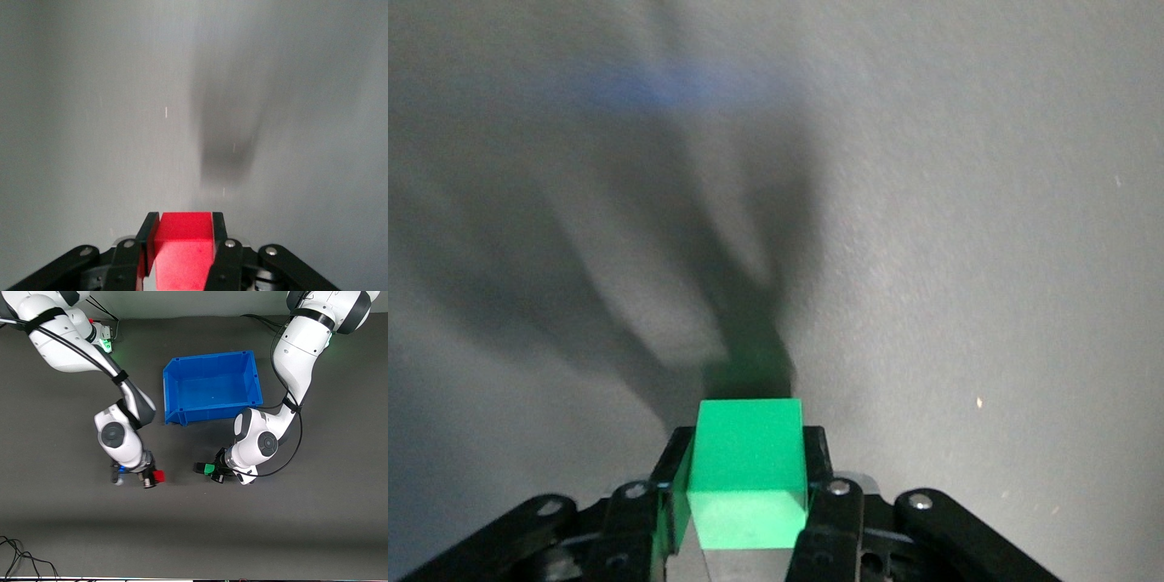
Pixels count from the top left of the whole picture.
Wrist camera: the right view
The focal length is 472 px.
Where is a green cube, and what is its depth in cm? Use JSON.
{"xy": [746, 463], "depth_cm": 13.6}
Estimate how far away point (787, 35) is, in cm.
11.2
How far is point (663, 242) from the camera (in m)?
0.137
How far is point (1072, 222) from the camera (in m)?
0.149
